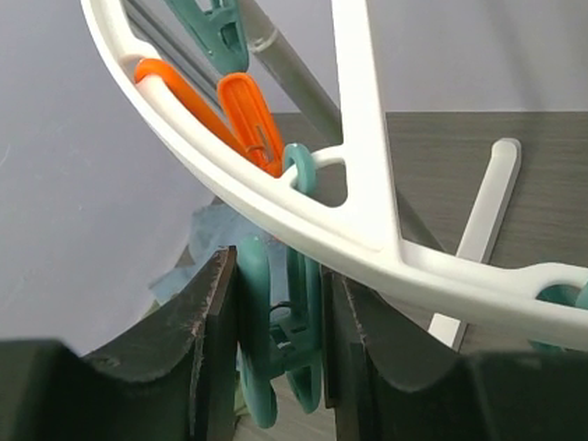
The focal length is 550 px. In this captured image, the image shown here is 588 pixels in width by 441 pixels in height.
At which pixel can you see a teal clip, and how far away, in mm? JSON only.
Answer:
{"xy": [275, 348], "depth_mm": 130}

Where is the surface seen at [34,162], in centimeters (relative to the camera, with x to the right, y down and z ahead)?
(-38.1, -8.5, 79.9)

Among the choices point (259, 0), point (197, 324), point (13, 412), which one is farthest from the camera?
point (259, 0)

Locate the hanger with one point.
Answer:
(359, 117)

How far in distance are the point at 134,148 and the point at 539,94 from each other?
0.619m

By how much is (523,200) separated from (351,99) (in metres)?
0.532

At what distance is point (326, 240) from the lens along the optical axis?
110 mm

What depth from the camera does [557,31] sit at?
533 mm

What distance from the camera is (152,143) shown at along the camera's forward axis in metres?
0.928

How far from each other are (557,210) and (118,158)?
0.654 meters

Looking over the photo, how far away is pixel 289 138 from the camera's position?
90.8 cm

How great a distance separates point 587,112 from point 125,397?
26.51 inches

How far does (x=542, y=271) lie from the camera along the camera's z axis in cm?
10.3

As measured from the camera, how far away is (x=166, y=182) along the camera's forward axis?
0.957m

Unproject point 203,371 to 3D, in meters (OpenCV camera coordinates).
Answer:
(-0.012, 0.020, 0.074)

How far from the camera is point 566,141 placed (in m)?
0.603

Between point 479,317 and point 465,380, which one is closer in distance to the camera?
point 465,380

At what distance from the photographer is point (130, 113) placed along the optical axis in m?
0.892

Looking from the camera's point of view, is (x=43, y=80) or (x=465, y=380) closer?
(x=465, y=380)
